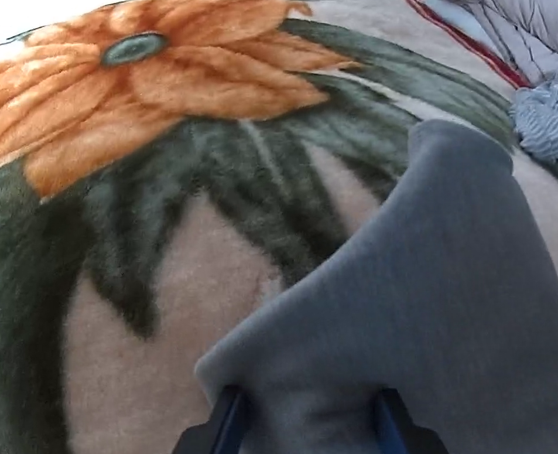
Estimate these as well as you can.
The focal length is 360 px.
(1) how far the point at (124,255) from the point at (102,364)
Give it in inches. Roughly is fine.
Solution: About 2 inches
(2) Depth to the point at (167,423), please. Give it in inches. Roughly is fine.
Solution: About 5 inches
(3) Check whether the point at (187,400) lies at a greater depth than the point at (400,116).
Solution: No
